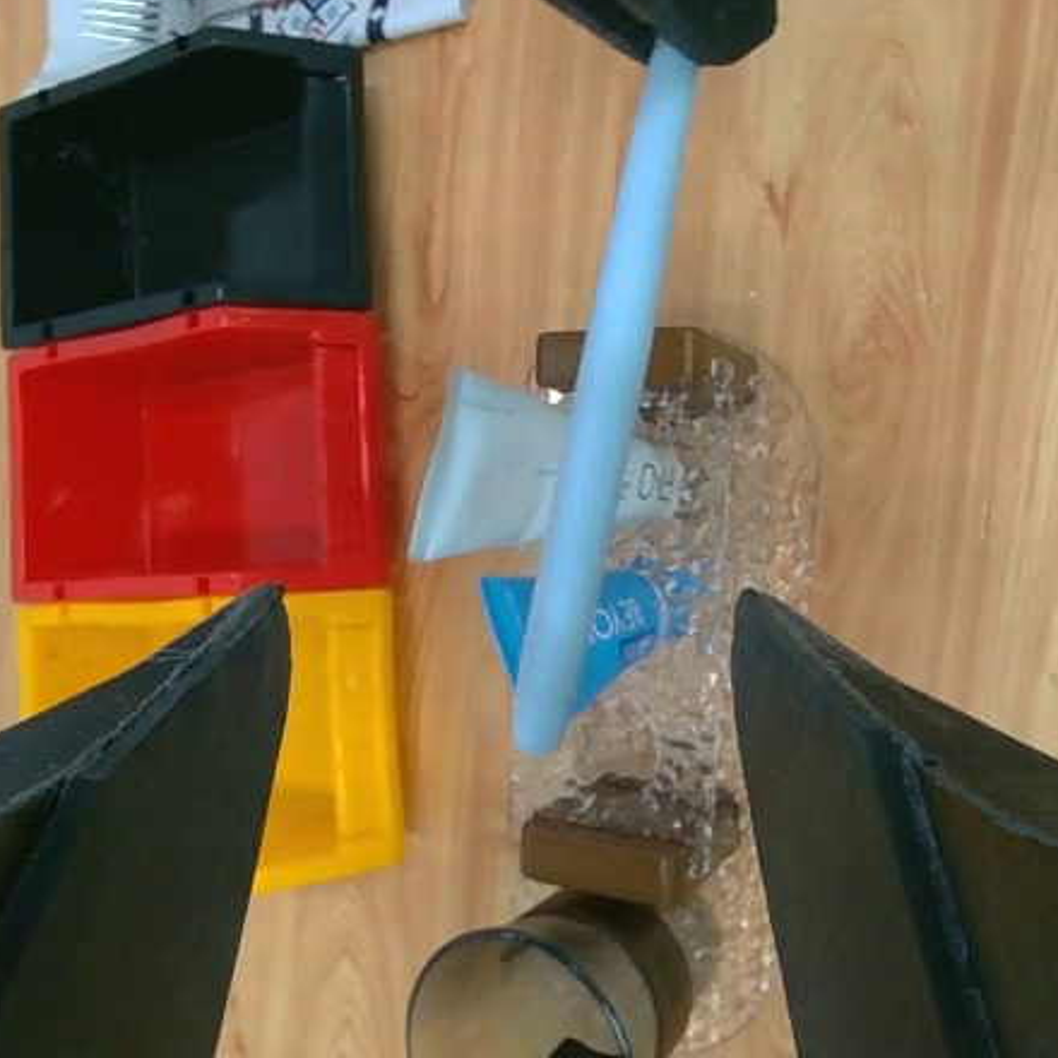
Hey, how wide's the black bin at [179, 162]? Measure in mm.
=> 117 millimetres
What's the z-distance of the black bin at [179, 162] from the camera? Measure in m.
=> 0.547 metres
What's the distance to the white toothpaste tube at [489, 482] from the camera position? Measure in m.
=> 0.271 metres
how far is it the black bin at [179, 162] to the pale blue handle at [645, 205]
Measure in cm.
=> 46.8 centimetres
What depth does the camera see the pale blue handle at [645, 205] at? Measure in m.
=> 0.145 metres
